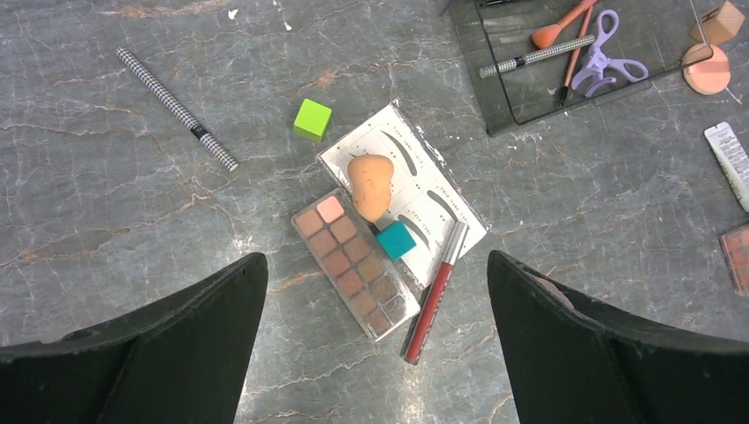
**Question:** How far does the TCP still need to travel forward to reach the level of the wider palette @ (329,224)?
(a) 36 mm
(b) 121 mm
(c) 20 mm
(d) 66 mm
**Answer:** (b)

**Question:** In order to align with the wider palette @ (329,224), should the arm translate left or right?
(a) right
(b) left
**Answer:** (b)

